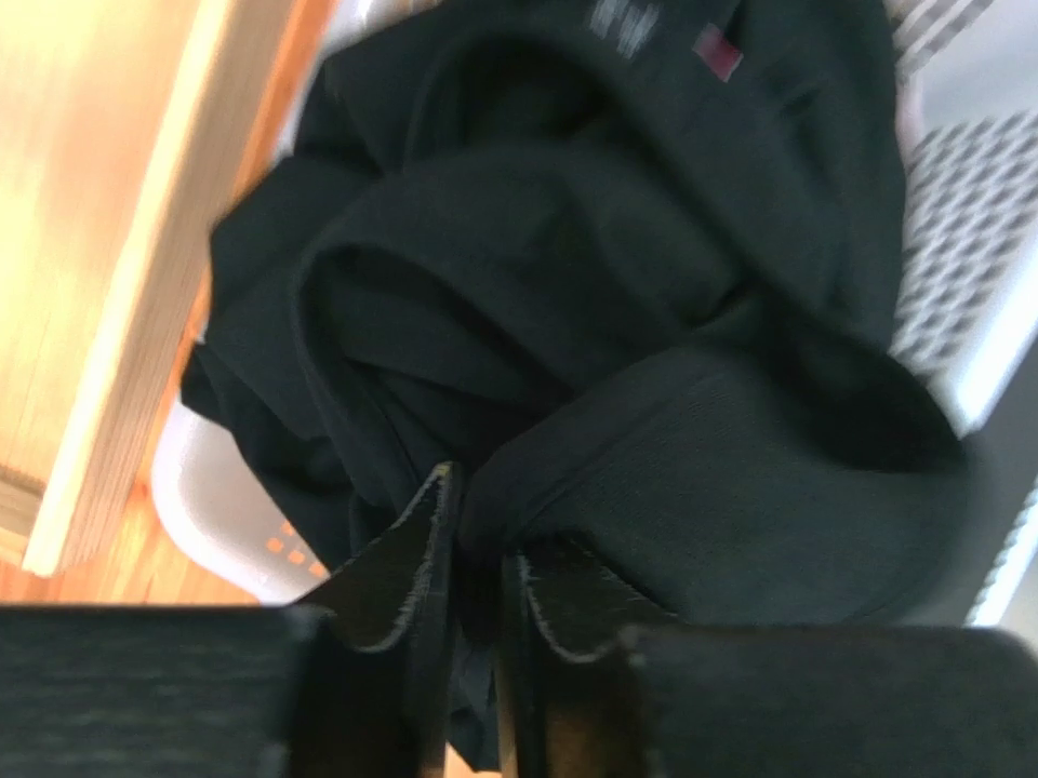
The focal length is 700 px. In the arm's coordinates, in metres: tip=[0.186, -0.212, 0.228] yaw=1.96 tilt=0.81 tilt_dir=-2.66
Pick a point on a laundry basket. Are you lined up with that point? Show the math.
Laundry basket: at (1030, 71)
Going straight down, the gripper lands at: (522, 405)
Offset right in the picture ~ 0.197 m
Offset up in the picture ~ 0.137 m
Picture right, in the arm's axes = (cos(yaw), sin(yaw)) = (cos(1.96), sin(1.96)) = (-0.379, 0.925)
Picture up, in the arm's axes = (-sin(yaw), cos(yaw)) = (-0.925, -0.379)
Move = offset right * picture right + offset up * picture up = 0.197 * (-0.379, 0.925) + 0.137 * (-0.925, -0.379) = (-0.201, 0.130) m
New position = tip + move = (0.186, -0.212) + (-0.201, 0.130) = (-0.015, -0.082) m
Distance to move = sqrt((-0.201)**2 + 0.130**2) = 0.239 m
Lined up (within 0.02 m)? 0.239 >= 0.02, so no
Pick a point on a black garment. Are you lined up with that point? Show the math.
Black garment: at (555, 263)
Going straight down, the gripper lands at: (522, 405)
Offset right in the picture ~ 0.015 m
Offset up in the picture ~ 0.048 m
Picture right, in the arm's axes = (cos(yaw), sin(yaw)) = (cos(1.96), sin(1.96)) = (-0.379, 0.925)
Picture up, in the arm's axes = (-sin(yaw), cos(yaw)) = (-0.925, -0.379)
Move = offset right * picture right + offset up * picture up = 0.015 * (-0.379, 0.925) + 0.048 * (-0.925, -0.379) = (-0.050, -0.004) m
New position = tip + move = (0.186, -0.212) + (-0.050, -0.004) = (0.136, -0.216) m
Distance to move = sqrt((-0.050)**2 + (-0.004)**2) = 0.050 m
Lined up (within 0.02 m)? 0.050 >= 0.02, so no
